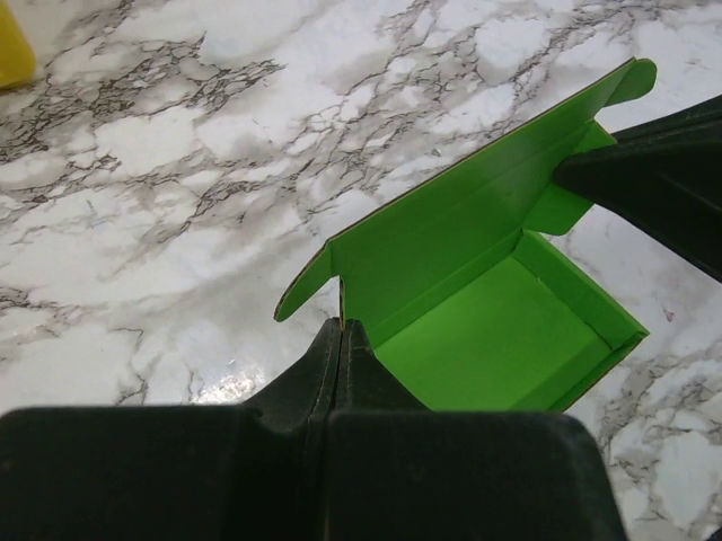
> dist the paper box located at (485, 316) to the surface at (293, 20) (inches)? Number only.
9.6
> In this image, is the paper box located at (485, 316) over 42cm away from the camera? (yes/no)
No
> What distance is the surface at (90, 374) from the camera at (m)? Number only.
0.225
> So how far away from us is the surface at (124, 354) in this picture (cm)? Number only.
23.0
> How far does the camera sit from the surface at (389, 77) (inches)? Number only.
12.0
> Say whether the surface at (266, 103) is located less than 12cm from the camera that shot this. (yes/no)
No
